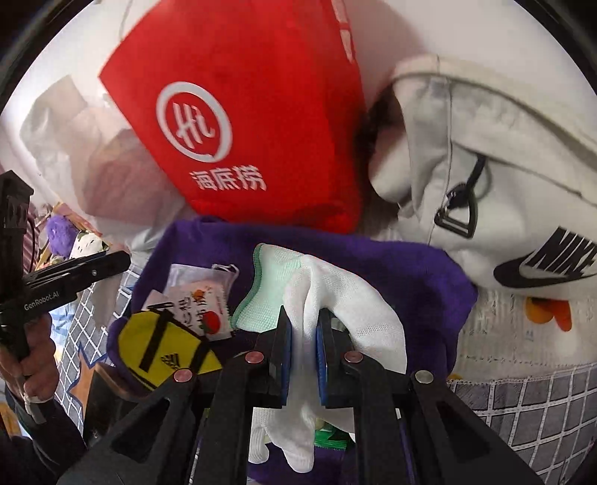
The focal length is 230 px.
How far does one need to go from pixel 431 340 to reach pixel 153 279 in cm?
31.0

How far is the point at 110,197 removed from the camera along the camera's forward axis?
22.1 cm

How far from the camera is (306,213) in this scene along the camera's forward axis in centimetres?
20.7

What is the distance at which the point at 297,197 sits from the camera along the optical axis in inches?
7.61

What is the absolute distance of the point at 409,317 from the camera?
0.539 feet

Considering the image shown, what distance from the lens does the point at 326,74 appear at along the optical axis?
0.12 metres

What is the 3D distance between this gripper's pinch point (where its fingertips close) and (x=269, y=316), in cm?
2.8

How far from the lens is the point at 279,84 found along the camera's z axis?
112 millimetres

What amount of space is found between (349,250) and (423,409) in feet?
0.51

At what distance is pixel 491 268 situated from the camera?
5.47 inches

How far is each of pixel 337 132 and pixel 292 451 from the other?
203 millimetres

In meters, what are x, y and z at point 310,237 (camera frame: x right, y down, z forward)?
(0.006, -0.015, 0.209)

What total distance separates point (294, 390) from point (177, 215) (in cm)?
30.3

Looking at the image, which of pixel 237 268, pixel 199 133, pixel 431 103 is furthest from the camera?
pixel 237 268

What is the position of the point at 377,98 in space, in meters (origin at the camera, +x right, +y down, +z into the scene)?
(0.066, -0.140, 0.165)

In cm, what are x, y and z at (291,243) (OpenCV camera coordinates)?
(-1.1, -1.0, 21.8)

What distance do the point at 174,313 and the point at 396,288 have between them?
0.20m

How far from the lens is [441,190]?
0.467 feet

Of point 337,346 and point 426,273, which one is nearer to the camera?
point 337,346

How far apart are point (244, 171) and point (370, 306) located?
152 millimetres

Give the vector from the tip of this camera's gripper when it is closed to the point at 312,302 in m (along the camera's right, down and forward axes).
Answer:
(0.003, -0.015, -0.027)

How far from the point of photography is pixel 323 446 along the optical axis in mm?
130

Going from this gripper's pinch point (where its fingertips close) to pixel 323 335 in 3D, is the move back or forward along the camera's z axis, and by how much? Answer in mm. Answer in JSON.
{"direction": "back", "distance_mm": 42}

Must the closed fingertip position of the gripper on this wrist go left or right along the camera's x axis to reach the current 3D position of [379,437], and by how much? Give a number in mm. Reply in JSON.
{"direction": "right", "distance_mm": 18}

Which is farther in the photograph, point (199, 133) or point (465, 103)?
point (199, 133)

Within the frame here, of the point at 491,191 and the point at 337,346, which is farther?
the point at 491,191

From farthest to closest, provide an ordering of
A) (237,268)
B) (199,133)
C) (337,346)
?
(237,268)
(199,133)
(337,346)
